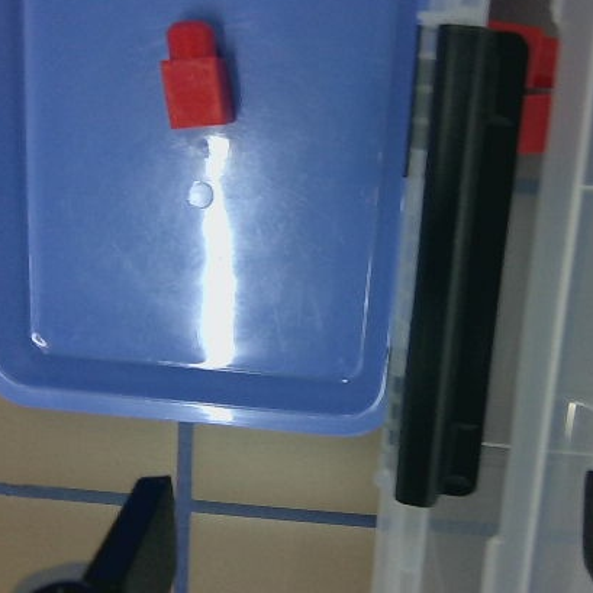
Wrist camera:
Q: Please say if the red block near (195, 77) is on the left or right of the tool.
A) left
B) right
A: A
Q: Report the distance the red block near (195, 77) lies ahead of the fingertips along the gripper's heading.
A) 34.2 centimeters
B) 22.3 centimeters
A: B
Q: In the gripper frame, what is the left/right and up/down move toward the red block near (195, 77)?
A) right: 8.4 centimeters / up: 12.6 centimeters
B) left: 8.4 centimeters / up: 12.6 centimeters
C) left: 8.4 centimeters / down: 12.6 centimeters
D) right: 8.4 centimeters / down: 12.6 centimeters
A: B
